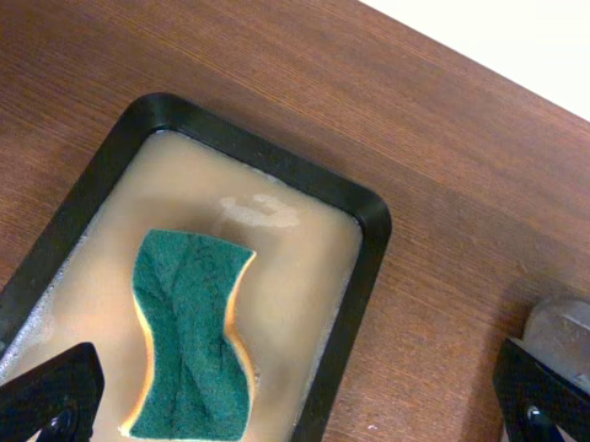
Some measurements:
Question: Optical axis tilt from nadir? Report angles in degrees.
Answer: Around 22°.

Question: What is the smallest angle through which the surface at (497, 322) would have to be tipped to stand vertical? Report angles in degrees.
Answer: Around 90°.

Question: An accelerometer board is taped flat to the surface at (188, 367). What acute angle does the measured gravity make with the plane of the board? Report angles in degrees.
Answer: Around 89°.

